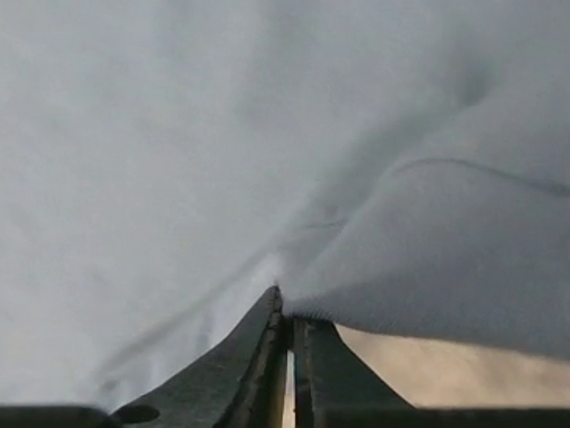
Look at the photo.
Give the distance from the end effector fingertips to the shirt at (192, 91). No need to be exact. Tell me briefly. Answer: 87 millimeters.
